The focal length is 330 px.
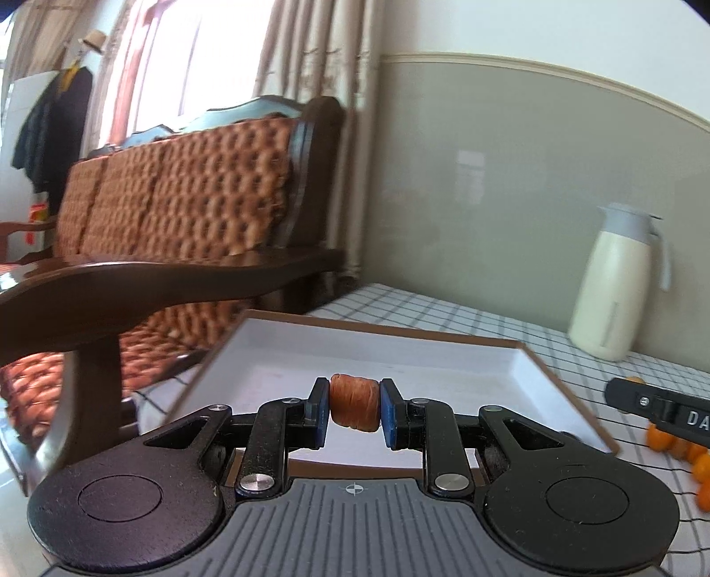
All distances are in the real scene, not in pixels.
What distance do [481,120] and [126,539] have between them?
2.505ft

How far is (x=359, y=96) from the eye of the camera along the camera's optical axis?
0.634m

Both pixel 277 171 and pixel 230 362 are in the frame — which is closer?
pixel 230 362

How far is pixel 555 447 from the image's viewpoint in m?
0.070

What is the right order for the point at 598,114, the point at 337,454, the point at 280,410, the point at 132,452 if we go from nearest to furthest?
the point at 132,452 → the point at 280,410 → the point at 337,454 → the point at 598,114

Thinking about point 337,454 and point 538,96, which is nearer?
point 337,454

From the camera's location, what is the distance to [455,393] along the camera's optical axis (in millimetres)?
330

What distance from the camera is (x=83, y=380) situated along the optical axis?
0.263 meters

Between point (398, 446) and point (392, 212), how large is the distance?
67.4cm

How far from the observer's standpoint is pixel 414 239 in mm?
710

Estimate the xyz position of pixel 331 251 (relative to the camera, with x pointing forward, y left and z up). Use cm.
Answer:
(66.5, 4.8, 11.0)

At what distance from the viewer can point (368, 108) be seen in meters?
0.642

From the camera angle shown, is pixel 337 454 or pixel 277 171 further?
pixel 277 171

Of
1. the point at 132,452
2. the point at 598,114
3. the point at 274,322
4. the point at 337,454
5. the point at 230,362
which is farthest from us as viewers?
the point at 598,114

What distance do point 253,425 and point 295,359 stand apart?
277mm

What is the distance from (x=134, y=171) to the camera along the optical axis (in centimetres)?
83.1

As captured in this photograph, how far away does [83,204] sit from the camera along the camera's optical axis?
100.4 centimetres

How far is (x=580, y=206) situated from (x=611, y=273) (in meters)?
0.181

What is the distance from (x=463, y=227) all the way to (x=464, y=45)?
0.452 metres

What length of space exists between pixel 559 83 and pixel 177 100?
137.2 cm

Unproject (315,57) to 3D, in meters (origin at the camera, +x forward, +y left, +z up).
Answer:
(0.618, 0.094, 0.586)

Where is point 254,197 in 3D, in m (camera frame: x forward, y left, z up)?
(0.612, 0.201, 0.216)

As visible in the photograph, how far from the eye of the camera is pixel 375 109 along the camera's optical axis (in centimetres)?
65.4
